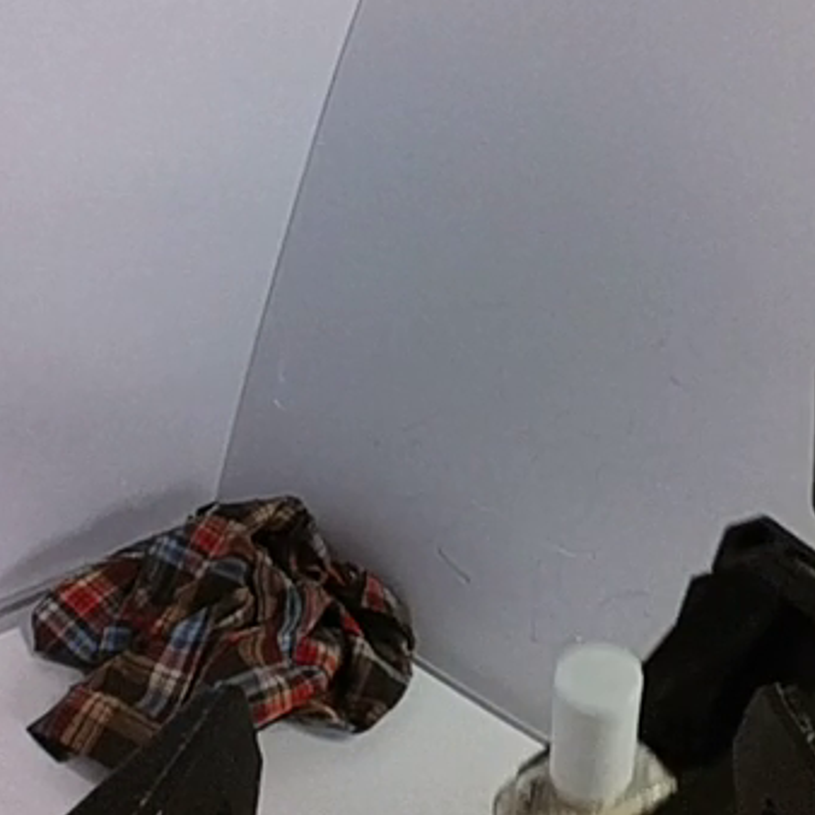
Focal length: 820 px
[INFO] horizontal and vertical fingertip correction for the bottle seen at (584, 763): 14 mm to the right, 45 mm down
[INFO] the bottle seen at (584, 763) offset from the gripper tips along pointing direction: 24 mm
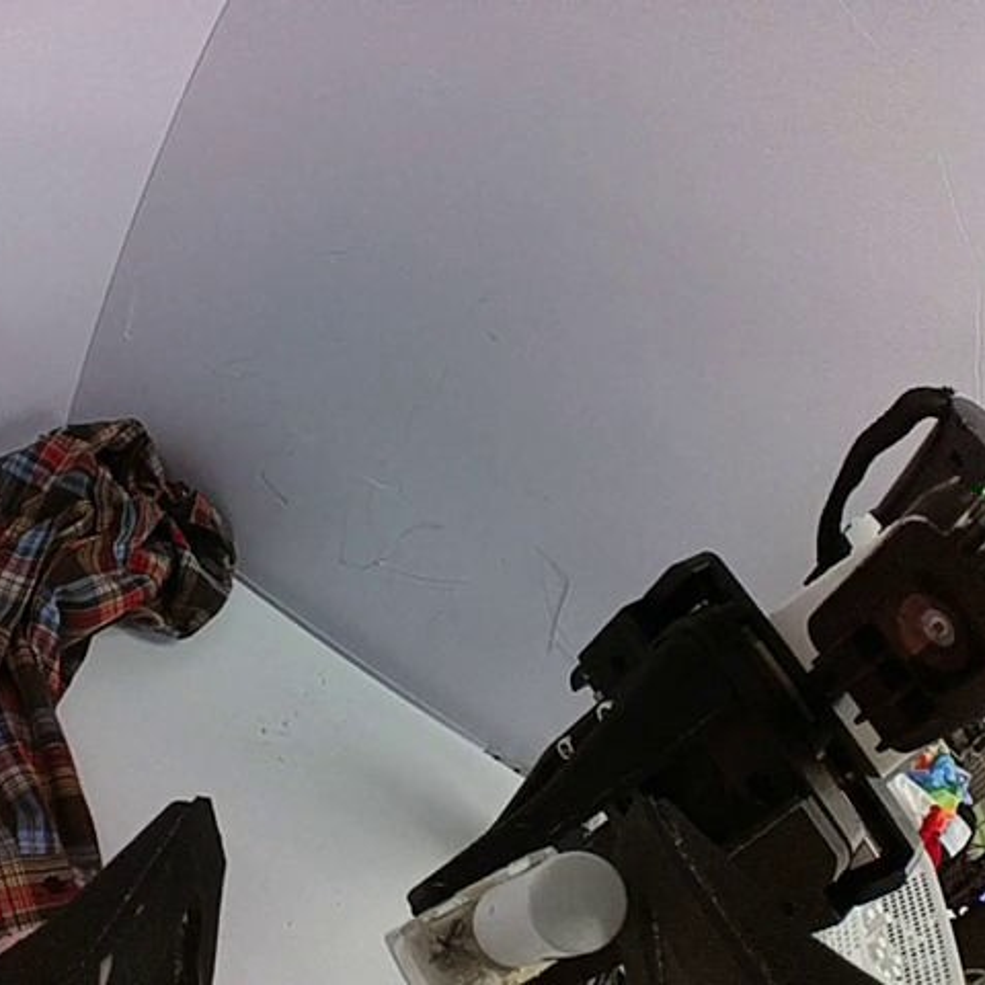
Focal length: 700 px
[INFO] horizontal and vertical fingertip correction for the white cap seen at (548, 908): 17 mm to the right, 4 mm down
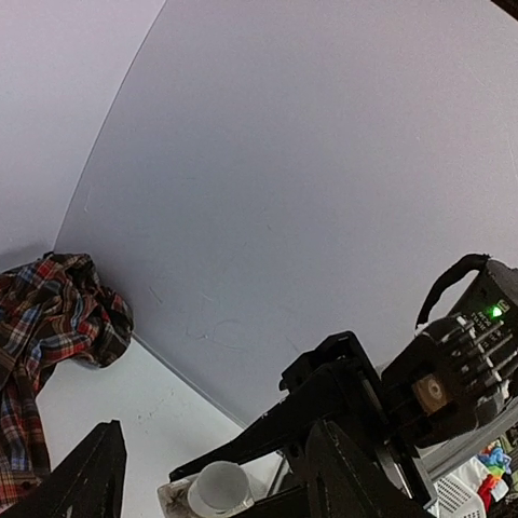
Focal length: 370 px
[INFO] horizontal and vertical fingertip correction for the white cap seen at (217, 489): 2 mm to the left, 39 mm down
